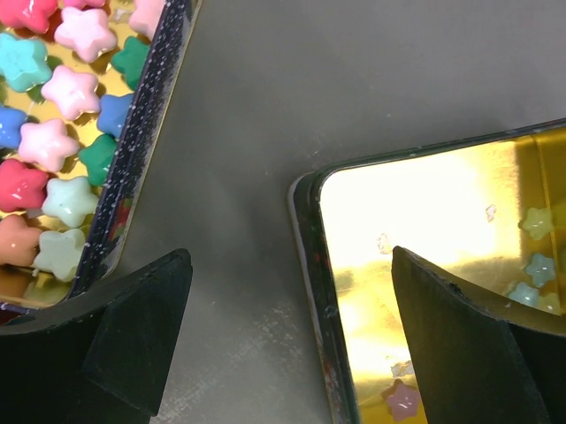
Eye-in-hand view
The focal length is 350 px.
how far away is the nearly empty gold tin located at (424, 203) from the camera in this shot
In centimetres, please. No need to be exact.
Around 21 cm.
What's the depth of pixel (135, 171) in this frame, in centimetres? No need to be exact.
Around 15 cm.
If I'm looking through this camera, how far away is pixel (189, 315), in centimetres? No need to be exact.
Around 18 cm.
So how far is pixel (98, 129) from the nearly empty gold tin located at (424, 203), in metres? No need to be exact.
Around 0.18 m.
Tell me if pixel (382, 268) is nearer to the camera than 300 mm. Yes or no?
Yes.
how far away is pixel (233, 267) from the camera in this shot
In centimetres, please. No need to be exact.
Around 19 cm.
